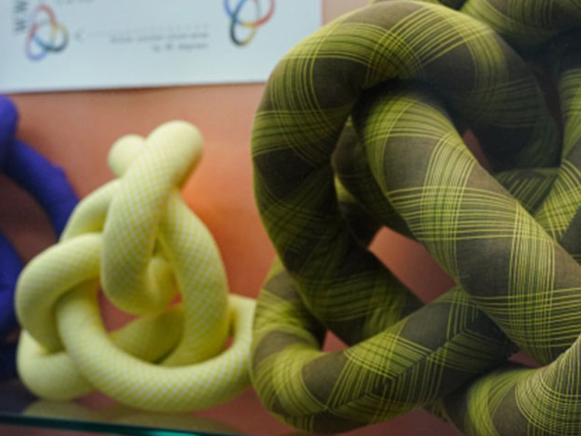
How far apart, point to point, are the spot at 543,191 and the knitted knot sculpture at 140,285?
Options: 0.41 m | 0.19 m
0.41 m
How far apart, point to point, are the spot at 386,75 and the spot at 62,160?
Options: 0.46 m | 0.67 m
0.46 m
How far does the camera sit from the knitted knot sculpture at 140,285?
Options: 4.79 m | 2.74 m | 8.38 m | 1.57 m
1.57 m
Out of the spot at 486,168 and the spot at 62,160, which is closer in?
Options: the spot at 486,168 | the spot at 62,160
the spot at 486,168
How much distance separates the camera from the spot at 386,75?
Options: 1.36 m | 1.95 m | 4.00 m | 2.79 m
1.36 m
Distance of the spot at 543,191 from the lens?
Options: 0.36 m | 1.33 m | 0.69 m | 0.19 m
1.33 m
